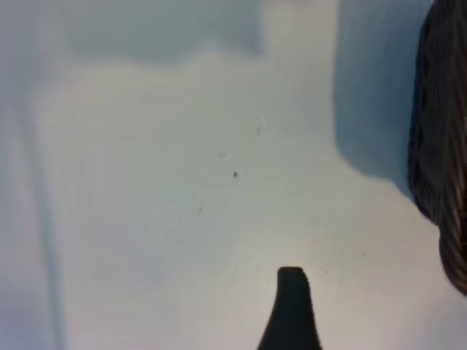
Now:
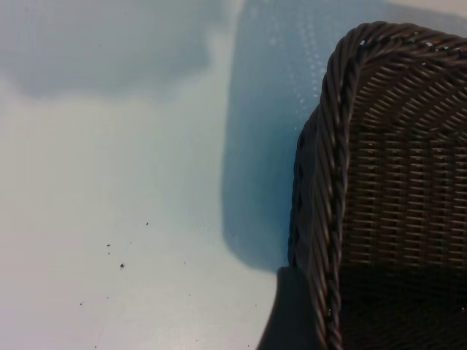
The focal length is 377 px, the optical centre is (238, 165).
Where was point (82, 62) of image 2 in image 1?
out of view
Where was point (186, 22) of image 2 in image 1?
out of view
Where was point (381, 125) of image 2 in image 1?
out of view
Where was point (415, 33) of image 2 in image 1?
out of view
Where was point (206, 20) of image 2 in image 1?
out of view
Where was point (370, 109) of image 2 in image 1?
out of view
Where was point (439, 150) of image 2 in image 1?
out of view
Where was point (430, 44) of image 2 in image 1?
out of view
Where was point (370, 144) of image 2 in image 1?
out of view
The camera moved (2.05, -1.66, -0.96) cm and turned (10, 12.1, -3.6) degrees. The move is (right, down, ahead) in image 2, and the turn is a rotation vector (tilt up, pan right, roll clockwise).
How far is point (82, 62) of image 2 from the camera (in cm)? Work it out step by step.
In image 1: out of view, so can't triangulate
Depth ≈ 24.5 cm
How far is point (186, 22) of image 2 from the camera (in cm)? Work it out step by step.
In image 1: out of view, so can't triangulate
Depth ≈ 26.2 cm
